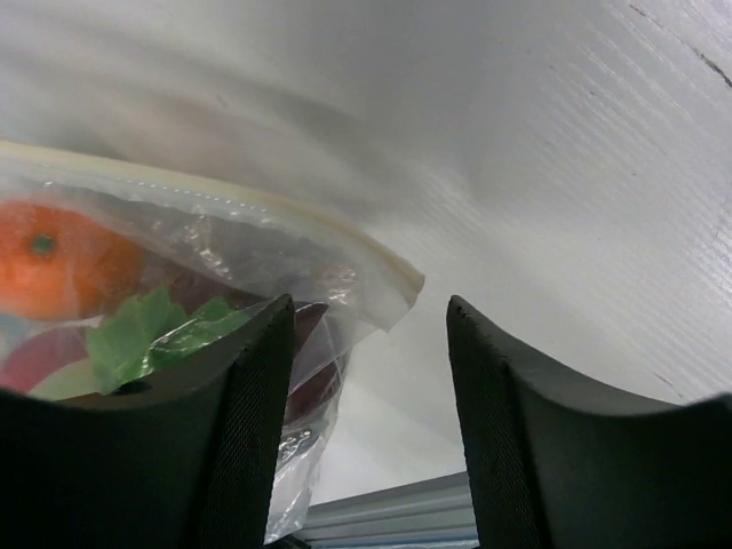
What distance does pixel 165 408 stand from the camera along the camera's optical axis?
6.1 centimetres

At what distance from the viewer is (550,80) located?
0.438 feet

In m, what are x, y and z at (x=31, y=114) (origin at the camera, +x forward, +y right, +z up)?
(0.212, -0.163, 0.078)

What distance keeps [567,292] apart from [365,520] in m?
0.367

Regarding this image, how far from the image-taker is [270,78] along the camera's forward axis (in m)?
0.161

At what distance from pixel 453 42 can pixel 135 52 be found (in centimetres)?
12.3

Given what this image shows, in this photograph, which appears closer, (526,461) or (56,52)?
(526,461)

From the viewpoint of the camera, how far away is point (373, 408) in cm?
29.7

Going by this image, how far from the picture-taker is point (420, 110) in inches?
5.99

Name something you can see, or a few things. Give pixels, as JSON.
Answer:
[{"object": "bag", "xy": [230, 245]}, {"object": "zipper", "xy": [286, 208]}]

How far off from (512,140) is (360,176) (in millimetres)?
59

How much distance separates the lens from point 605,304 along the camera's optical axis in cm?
18.3

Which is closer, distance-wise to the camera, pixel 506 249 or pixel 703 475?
pixel 703 475

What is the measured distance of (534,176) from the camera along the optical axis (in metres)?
0.155

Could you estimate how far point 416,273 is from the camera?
0.202 meters

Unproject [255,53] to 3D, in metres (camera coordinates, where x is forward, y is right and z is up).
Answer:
(0.157, -0.041, 0.079)

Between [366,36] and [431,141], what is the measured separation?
4.0 centimetres

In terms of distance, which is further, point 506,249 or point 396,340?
point 396,340
